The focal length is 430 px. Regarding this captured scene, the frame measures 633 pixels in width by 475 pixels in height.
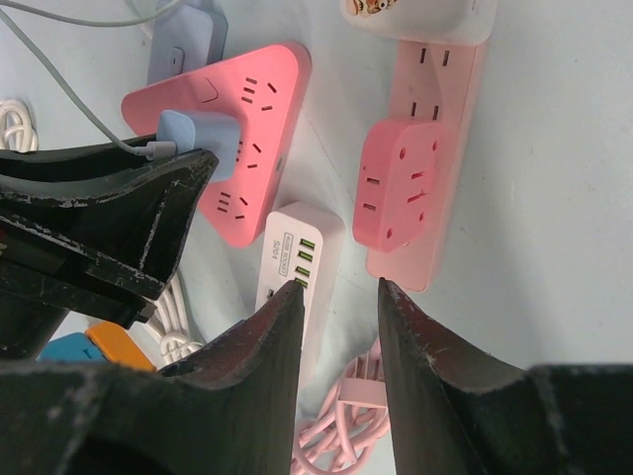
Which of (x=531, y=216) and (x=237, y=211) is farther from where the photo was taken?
(x=237, y=211)

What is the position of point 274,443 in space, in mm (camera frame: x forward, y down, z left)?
(82, 39, 8)

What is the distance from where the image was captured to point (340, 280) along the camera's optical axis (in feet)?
1.077

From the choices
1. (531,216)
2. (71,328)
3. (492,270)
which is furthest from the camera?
(71,328)

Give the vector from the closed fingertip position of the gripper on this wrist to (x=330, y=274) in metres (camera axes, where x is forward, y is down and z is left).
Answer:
(0.170, 0.010, -0.003)

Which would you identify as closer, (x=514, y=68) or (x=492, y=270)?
(x=514, y=68)

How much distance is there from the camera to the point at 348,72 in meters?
0.278

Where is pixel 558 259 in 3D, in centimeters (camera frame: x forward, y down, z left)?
(24.0, 1.3, -14.2)

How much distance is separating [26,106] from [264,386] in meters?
0.553

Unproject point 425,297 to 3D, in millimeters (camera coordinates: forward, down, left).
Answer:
(293, 42, -77)

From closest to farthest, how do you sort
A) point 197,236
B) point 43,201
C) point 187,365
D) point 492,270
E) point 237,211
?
point 187,365, point 43,201, point 492,270, point 237,211, point 197,236

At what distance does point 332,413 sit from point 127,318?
0.649ft

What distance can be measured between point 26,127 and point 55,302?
397mm

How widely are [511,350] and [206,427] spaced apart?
265mm

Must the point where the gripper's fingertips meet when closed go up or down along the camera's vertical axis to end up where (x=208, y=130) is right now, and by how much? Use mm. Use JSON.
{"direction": "up", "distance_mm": 79}

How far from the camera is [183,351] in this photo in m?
0.425

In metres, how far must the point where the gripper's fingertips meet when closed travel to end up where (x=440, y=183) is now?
0.117

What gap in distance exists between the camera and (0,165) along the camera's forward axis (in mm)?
194

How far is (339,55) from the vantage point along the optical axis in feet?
0.914

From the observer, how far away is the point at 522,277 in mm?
254

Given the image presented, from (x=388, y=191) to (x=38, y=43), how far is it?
17.42 inches

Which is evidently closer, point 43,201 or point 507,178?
point 43,201

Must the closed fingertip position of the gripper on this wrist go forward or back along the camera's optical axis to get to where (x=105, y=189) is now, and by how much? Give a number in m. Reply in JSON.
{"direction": "forward", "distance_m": 0.041}

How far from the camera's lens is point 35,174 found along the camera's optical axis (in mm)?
205

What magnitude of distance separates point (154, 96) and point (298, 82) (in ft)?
0.333

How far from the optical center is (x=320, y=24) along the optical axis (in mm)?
279

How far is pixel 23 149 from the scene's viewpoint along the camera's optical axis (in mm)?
495
